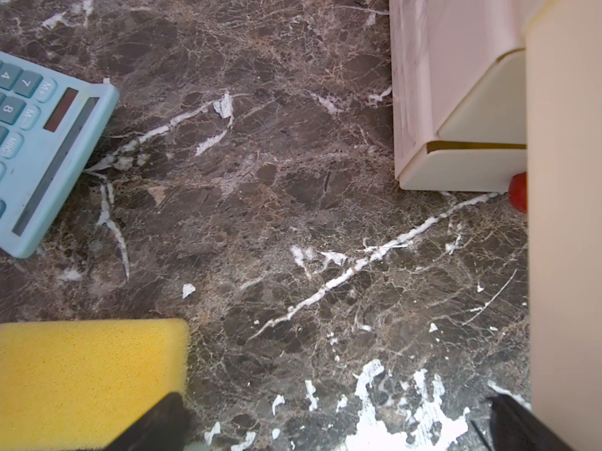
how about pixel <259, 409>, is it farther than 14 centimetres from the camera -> Yes
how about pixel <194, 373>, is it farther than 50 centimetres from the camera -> No
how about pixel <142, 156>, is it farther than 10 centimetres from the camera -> Yes
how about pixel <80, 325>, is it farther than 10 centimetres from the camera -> Yes
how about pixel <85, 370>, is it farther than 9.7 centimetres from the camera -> Yes
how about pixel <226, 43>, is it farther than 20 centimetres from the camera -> Yes
